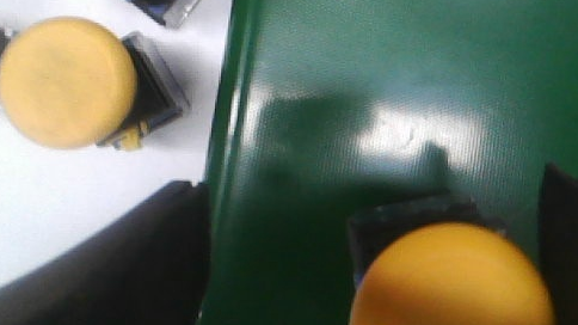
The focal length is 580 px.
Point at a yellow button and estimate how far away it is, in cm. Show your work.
Location: (452, 311)
Edges: (351, 308), (552, 308)
Size in the image = 552 − 351 = 201 px
Actual size ≈ 3.5 cm
Depth = focal length × actual size / size in the image = 580 × 3.5 / 201 = 10.1 cm
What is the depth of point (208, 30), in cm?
24.9
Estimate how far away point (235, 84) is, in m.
0.182
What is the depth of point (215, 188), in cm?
18.0
